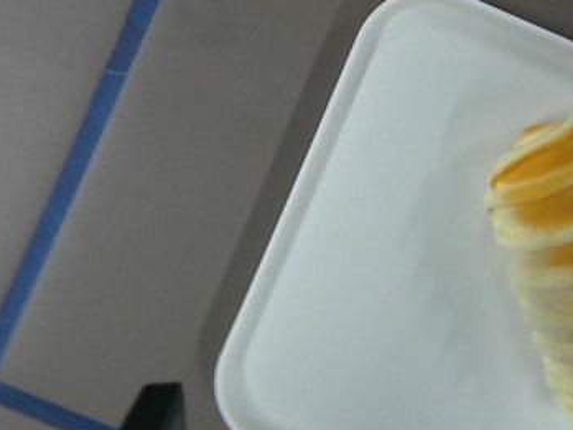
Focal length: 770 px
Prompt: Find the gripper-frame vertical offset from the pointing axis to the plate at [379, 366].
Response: Move 0.077 m down.

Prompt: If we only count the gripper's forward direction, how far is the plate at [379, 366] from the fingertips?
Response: It's 0.184 m.

